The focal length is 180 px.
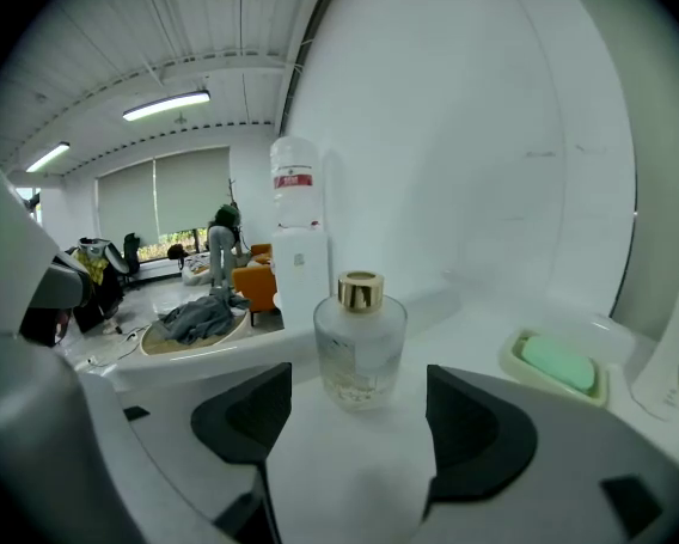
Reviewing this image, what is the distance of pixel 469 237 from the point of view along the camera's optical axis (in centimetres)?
27.4

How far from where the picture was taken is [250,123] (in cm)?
295.4

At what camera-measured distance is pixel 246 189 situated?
3319 mm

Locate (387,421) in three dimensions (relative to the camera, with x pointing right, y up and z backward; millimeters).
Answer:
(36, -115, -111)

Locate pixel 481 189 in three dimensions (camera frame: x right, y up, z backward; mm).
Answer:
(233, 141, -236)

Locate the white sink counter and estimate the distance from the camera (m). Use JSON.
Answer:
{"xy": [471, 332], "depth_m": 0.199}

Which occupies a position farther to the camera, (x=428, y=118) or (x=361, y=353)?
(x=428, y=118)

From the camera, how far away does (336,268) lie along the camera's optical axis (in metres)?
0.960

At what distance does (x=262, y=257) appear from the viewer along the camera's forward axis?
2.359m

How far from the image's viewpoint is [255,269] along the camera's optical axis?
1536 millimetres

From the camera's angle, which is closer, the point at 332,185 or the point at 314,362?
the point at 314,362

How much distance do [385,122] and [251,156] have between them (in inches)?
151.89

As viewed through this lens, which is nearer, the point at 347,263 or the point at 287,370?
the point at 287,370

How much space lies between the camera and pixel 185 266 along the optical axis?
9.345ft

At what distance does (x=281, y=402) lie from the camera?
0.073 metres

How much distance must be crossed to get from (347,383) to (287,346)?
0.079m

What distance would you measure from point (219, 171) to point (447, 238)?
440.5 cm

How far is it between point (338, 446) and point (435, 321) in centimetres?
20.1

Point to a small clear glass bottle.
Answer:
(360, 355)
